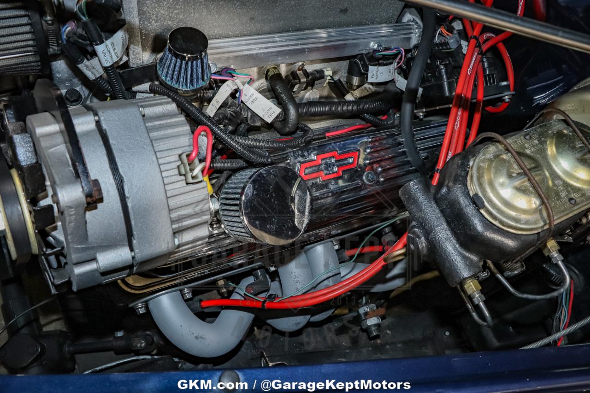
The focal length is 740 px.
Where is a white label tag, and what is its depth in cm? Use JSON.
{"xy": [259, 104], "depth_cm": 69.9}
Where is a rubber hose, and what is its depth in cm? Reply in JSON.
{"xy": [414, 90], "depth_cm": 72.3}
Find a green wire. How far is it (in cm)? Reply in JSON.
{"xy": [347, 264], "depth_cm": 77.7}
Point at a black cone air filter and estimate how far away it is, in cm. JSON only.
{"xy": [185, 61], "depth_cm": 63.9}
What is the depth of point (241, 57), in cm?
70.6
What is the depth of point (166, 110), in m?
0.615
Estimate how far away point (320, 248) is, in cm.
76.6
